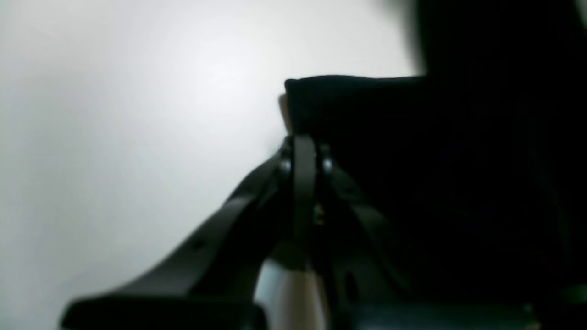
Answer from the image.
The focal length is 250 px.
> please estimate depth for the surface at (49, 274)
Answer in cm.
Depth: 8.2 cm.
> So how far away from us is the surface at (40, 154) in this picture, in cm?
About 8.5 cm.
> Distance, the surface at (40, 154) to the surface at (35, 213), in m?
About 0.020 m apart.
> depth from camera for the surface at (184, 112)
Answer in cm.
About 10.2 cm from the camera.
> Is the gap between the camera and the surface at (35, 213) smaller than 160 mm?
Yes
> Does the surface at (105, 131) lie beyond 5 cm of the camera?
Yes
